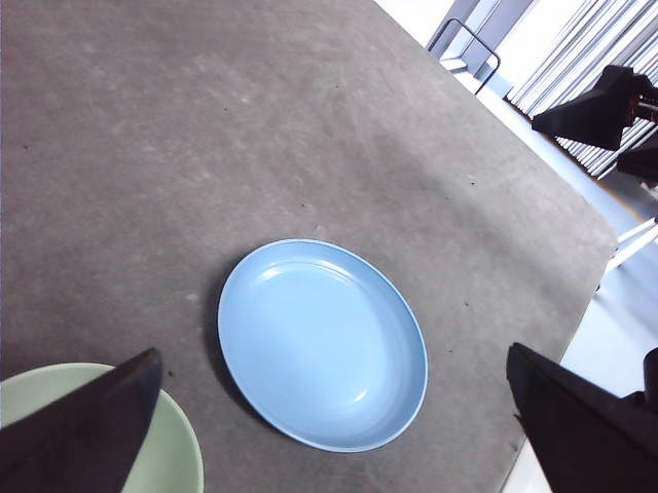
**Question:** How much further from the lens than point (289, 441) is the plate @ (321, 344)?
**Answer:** 6.1 centimetres

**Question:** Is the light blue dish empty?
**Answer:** Yes, there is nothing in the light blue dish.

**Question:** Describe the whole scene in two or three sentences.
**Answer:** A light blue plate or shallow dish lies on a grey-brown surface, with part of a pale green one at the lower left. Dark, blurry gripper parts show at the lower corners, and another black object juts in at the upper right. Beyond the edge of the surface, there are pale and metallic-looking things in the background.

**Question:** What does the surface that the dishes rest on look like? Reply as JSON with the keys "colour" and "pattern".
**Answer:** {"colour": "grey-brown", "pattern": "mostly plain with fine speckles"}

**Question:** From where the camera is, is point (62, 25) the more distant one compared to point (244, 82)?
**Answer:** No

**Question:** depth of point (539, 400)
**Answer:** 10.3 centimetres

